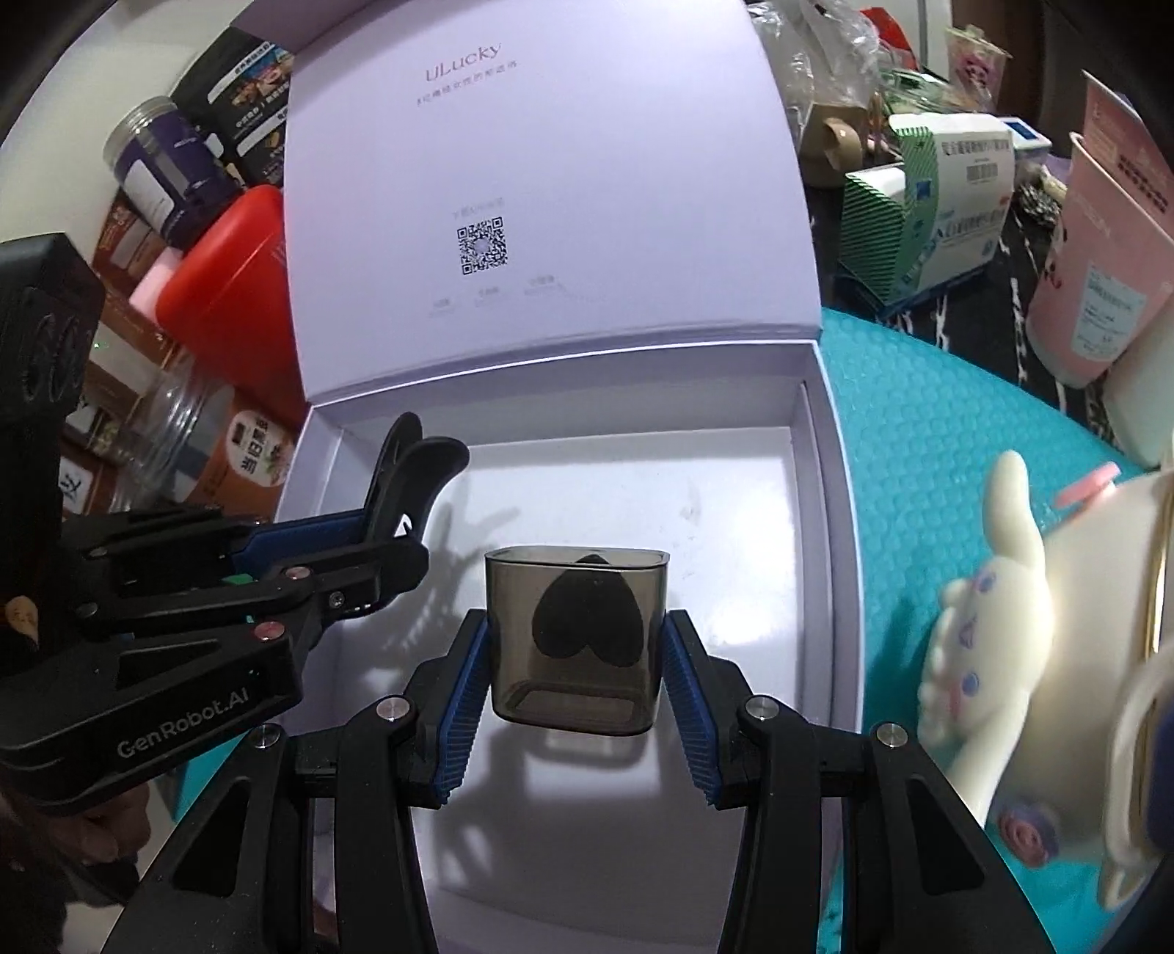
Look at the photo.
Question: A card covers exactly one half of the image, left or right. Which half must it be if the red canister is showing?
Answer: right

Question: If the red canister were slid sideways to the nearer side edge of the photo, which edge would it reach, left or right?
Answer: left

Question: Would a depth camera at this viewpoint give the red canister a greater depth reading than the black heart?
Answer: yes

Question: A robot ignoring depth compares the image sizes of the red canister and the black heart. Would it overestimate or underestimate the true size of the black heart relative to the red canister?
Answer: overestimate

